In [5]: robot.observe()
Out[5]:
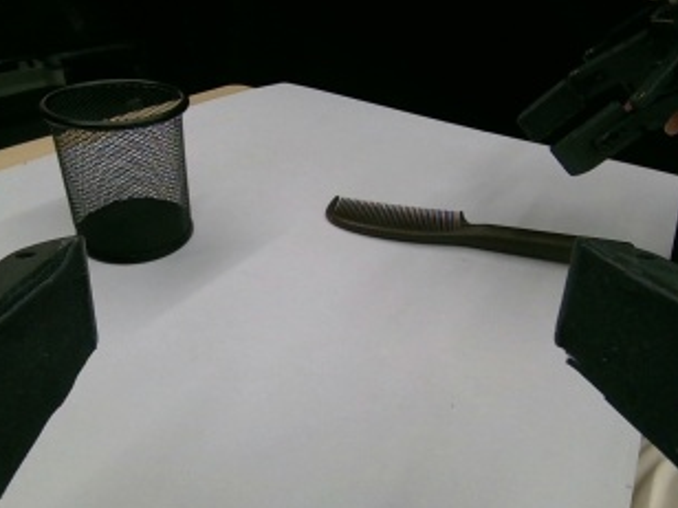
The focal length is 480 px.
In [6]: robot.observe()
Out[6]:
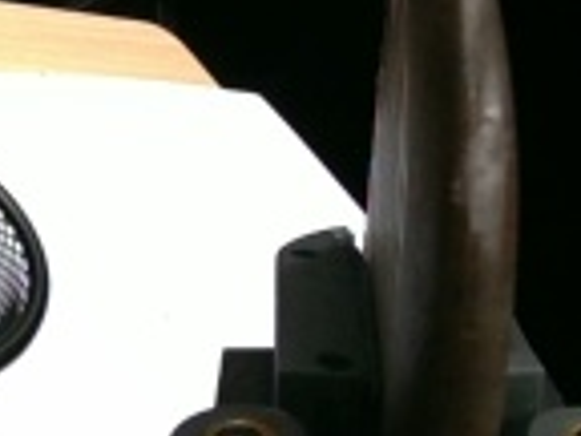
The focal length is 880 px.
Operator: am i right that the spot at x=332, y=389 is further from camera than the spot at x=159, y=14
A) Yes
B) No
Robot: B
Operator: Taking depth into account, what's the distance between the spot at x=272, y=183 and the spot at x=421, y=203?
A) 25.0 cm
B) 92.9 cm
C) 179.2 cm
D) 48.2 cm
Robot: D
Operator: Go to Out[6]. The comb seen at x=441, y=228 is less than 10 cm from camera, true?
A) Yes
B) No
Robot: A
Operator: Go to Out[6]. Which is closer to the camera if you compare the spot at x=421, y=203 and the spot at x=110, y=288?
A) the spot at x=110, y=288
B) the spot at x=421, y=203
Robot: B
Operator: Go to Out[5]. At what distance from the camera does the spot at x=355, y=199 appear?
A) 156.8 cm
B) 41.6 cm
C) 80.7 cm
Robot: B
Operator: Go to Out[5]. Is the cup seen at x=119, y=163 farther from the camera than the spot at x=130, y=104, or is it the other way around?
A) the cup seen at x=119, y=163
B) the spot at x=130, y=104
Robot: B
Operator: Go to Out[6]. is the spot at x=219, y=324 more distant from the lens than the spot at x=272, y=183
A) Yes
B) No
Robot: B
